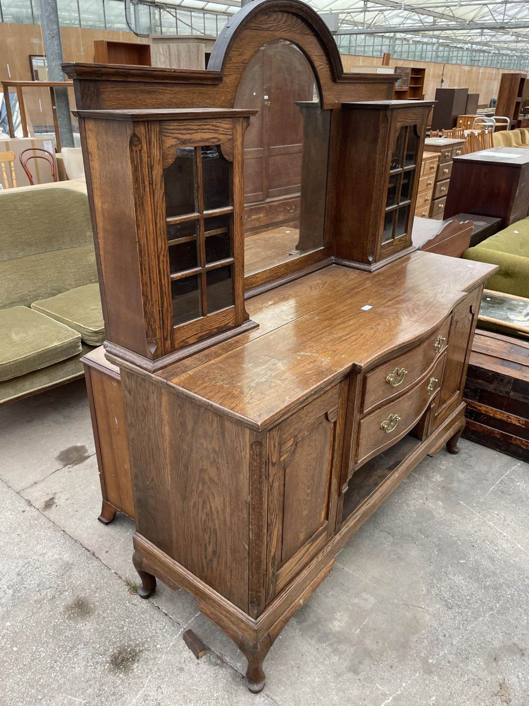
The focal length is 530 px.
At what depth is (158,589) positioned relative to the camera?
6.59ft

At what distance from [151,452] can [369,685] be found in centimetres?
100

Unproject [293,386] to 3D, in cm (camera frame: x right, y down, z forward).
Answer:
(8, 9, 140)

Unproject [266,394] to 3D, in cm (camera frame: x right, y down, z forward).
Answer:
(0, 11, 136)

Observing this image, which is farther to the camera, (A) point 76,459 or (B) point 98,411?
(A) point 76,459

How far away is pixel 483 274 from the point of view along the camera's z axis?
232cm

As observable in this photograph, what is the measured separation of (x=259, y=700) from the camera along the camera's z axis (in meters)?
1.63

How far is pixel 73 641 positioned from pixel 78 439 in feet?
4.06

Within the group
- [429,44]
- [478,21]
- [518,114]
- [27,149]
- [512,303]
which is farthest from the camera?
[429,44]

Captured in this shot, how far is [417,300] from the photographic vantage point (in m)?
2.03

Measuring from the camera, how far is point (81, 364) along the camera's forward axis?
295 centimetres

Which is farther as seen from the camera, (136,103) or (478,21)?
(478,21)

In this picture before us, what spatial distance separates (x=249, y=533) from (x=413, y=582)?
0.93m

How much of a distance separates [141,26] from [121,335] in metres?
14.4

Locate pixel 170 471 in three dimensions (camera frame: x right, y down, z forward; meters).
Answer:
(-0.28, 0.36, 1.61)

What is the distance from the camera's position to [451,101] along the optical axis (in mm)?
10365

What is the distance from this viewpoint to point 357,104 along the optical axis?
2087 mm

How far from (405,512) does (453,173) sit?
11.2 feet

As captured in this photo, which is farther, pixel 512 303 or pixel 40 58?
pixel 40 58

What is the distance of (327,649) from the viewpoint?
1.78 meters

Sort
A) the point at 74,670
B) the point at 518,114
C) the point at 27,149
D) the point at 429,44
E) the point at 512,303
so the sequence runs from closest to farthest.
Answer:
1. the point at 74,670
2. the point at 512,303
3. the point at 27,149
4. the point at 518,114
5. the point at 429,44

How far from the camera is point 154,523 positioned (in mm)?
1780

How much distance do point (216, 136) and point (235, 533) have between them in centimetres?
109
